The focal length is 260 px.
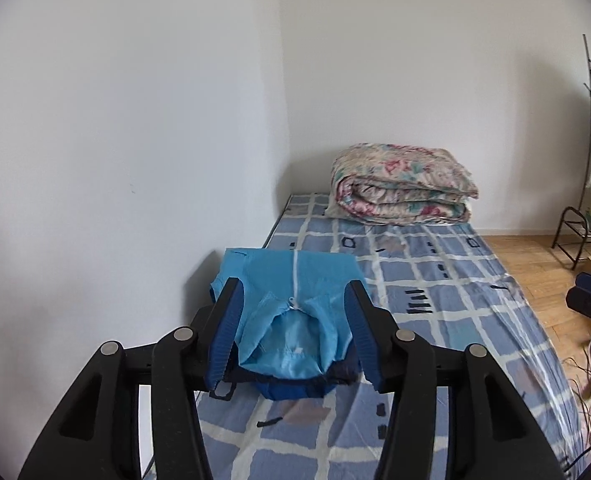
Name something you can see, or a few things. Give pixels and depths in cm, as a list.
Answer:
- bed (437, 290): 74.4 cm
- blue jacket (291, 311): 50.5 cm

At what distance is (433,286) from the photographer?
0.764 m

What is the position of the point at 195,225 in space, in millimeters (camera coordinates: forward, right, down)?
(580, -240, -32)

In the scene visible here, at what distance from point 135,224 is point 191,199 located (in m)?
0.193

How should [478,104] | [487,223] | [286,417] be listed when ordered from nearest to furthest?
[286,417]
[478,104]
[487,223]

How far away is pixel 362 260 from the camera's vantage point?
94.4cm

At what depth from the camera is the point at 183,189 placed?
1.697ft

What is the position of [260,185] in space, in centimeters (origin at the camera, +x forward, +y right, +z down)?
(104.9, -14.6, -22.8)

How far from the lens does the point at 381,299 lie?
74.9 centimetres

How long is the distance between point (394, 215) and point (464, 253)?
1.250 feet

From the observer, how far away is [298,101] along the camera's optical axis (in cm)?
140.2

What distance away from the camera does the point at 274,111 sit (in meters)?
1.179

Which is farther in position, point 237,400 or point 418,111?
point 418,111

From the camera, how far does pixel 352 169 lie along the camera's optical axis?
1.072m

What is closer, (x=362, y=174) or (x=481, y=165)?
(x=362, y=174)

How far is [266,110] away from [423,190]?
808mm

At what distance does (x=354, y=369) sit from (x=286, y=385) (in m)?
0.139

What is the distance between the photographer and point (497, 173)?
135.8 cm
